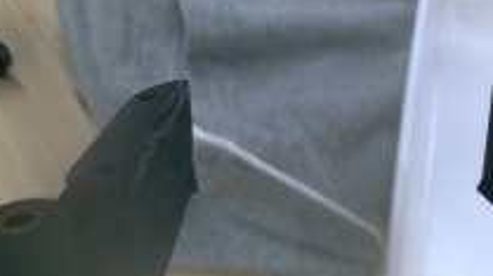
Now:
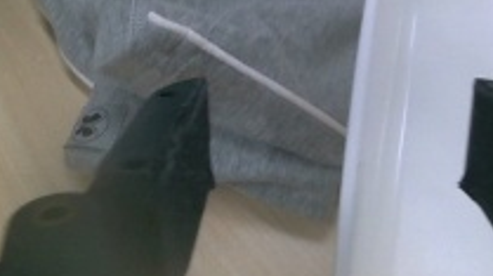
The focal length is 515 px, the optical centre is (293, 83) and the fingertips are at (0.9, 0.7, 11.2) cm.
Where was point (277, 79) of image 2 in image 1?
[308, 182]
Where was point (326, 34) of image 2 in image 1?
[353, 128]
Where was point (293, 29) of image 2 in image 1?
[322, 125]
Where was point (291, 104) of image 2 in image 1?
[321, 207]
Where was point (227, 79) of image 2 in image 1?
[262, 185]
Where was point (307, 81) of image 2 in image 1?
[335, 177]
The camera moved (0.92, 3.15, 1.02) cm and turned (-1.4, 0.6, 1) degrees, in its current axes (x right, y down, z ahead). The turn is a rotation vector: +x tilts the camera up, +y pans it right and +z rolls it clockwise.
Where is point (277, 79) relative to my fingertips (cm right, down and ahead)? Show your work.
In image 1: (308, 182)
Lens distortion: small
Without the rotation = (308, 182) rotated by (1.4, -0.6, -1) degrees = (304, 169)
Shift in y = 169 - 79 = 90 px
Pixels from centre = 169 - 83 = 86 px
Depth = (focal length * move down - pixels from centre * move ahead) / shift = (515 * 3.15 - 86 * 1.02) / 90 = (1622.25 - 87.72) / 90 = 1534.53 / 90 = 17.1 cm
Right of the camera = (x - centre x) * depth / focal length = (277 - 293) * 17.1 / 515 = -0.5 cm
Down from the camera = (y - centre y) * depth / focal length = (79 - 83) * 17.1 / 515 = -0.1 cm
Offset = (right, down, depth) - fingertips = (-0.5, -0.1, 17.1) - (0.9, 0.7, 11.2) = (-1.4, -0.8, 5.9) cm
Between the fingers? no
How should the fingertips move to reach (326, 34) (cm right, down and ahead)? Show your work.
In image 1: (353, 128)
Lens distortion: small
Without the rotation = (353, 128) rotated by (1.4, -0.6, -1) degrees = (348, 114)
Shift in y = 114 - 34 = 80 px
Pixels from centre = 114 - 83 = 31 px
Depth = (focal length * move down - pixels from centre * move ahead) / shift = (515 * 3.15 - 31 * 1.02) / 80 = (1622.25 - 31.62) / 80 = 1590.63 / 80 = 19.9 cm
Right of the camera = (x - centre x) * depth / focal length = (326 - 293) * 19.9 / 515 = 1.3 cm
Down from the camera = (y - centre y) * depth / focal length = (34 - 83) * 19.9 / 515 = -1.9 cm
Offset = (right, down, depth) - fingertips = (1.3, -1.9, 19.9) - (0.9, 0.7, 11.2) = (0.4, -2.6, 8.7) cm
Between the fingers? no
